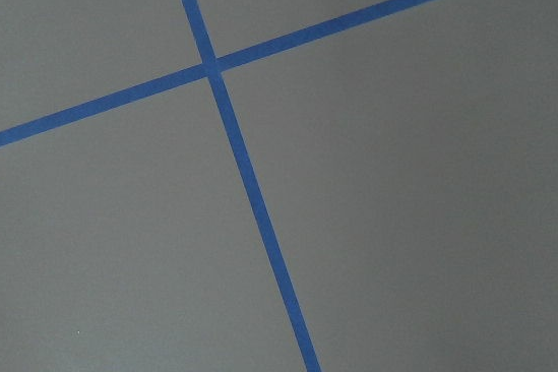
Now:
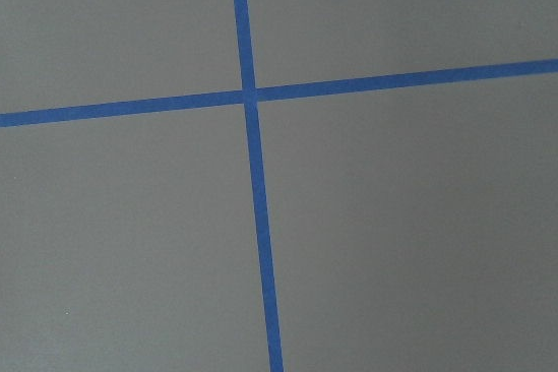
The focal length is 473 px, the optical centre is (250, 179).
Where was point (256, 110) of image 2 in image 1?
[222, 80]
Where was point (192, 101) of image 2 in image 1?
[153, 86]
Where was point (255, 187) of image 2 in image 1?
[239, 160]
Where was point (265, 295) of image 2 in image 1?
[275, 267]
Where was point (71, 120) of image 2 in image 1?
[34, 135]
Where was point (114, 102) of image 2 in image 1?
[73, 106]
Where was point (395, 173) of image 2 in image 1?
[379, 113]
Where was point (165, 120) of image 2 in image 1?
[130, 113]
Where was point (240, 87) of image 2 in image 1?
[200, 61]
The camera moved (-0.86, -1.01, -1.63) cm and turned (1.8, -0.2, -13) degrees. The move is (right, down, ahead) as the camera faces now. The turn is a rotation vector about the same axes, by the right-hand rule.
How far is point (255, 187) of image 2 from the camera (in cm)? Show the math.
Same point in image 1: (239, 160)
Lens distortion: small
Corrected for the turn = (239, 160) rotated by (-1.8, 0.2, 13) degrees = (244, 173)
Disparity in y = 173 - 187 = -14 px
Pixels from centre = 173 - 179 = -6 px
Depth = (focal length * move down - pixels from centre * move ahead) / disparity = (473 * (-1.01) - (-6) * (-1.63)) / (-14) = (-477.73 - 9.78) / (-14) = -487.51 / (-14) = 34.8 cm
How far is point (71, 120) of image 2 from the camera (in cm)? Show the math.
Same point in image 1: (34, 135)
Lens distortion: small
Corrected for the turn = (34, 135) rotated by (-1.8, 0.2, 13) degrees = (51, 103)
Disparity in x = 51 - 71 = -20 px
Pixels from centre = 51 - 250 = -199 px
Depth = (focal length * move right - pixels from centre * move ahead) / disparity = (473 * (-0.86) - (-199) * (-1.63)) / (-20) = (-406.78 - 324.37) / (-20) = -731.15 / (-20) = 36.6 cm
